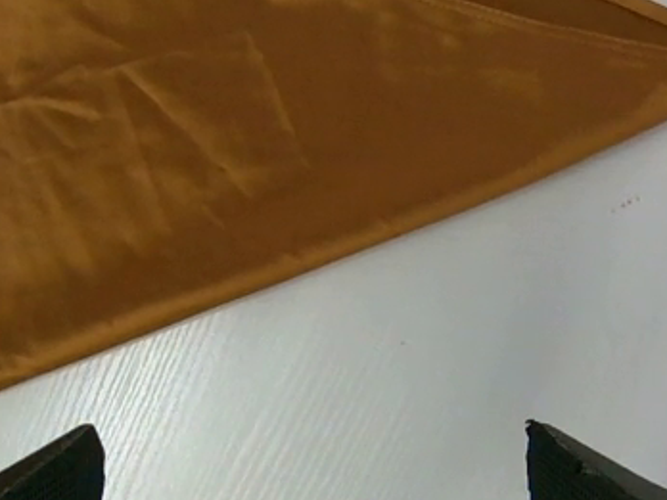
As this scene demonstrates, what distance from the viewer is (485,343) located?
0.34m

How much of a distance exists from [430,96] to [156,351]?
17.5 centimetres

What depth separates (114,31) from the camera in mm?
379

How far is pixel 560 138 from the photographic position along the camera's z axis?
34.7cm

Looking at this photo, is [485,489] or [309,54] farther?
[309,54]

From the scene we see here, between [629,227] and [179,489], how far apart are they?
24.0cm

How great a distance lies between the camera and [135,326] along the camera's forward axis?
357 millimetres

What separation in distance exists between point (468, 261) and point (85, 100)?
0.20 metres

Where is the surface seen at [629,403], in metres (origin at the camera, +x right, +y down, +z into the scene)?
(0.131, 0.068, 0.328)

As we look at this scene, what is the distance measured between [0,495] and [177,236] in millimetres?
264

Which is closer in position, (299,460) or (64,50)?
(299,460)

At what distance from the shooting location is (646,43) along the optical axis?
34.6 cm

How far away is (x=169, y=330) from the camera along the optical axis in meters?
0.36

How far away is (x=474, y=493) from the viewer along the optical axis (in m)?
0.33

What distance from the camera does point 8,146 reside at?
0.38 m

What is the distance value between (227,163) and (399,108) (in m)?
0.09

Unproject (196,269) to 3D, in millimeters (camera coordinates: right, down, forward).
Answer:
(-65, 10, 357)

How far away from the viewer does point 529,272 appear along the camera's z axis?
1.119 ft

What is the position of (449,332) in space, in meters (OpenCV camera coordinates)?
(0.053, 0.038, 0.341)
